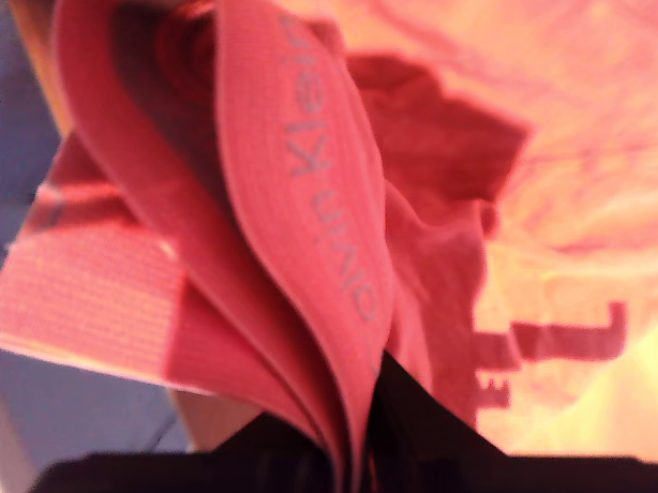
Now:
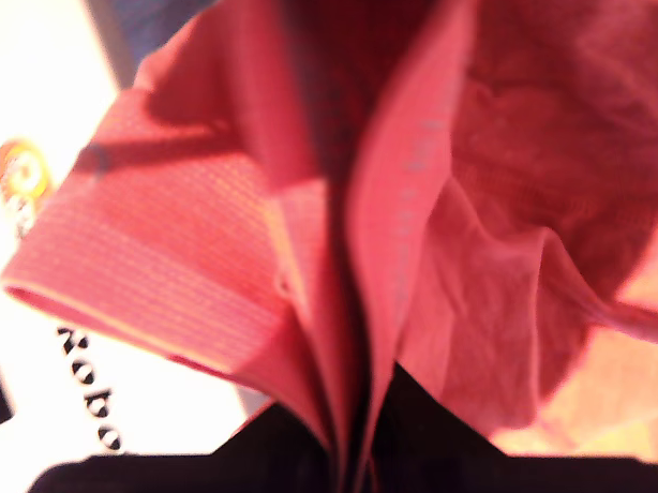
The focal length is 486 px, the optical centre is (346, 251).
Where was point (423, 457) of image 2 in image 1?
on the gripper
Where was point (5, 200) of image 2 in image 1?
out of view
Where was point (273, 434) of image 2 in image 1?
on the gripper
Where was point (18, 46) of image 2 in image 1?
out of view
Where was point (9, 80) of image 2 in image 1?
out of view
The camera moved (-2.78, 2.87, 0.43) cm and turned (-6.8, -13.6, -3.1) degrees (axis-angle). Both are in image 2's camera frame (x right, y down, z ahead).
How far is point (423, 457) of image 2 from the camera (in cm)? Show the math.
In image 1: it moves with the camera, so can't triangulate
Depth by eye ~ 7.5 cm
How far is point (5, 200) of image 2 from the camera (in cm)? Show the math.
In image 1: out of view, so can't triangulate
Depth by eye ~ 24.8 cm
